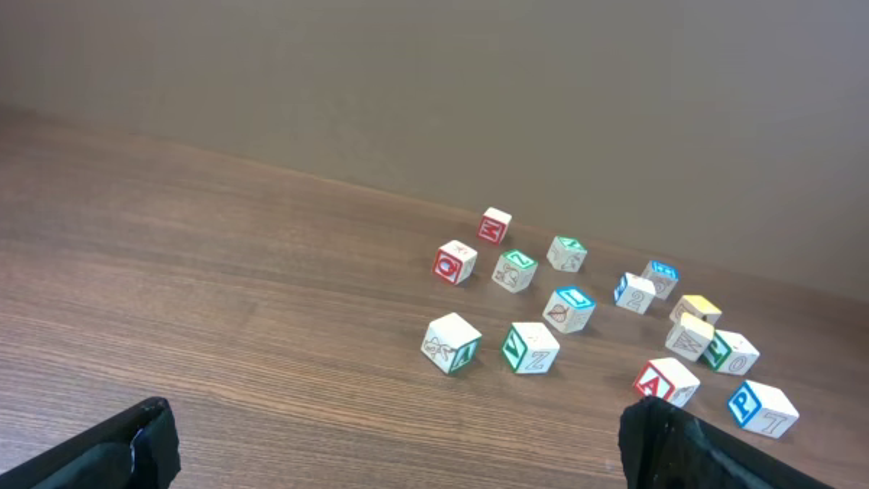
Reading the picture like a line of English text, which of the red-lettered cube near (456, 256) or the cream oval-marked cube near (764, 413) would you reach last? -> The cream oval-marked cube.
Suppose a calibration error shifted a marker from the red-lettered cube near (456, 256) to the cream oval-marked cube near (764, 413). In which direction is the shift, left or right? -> Right.
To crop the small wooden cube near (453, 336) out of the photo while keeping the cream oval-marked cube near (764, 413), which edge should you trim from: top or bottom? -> Top.
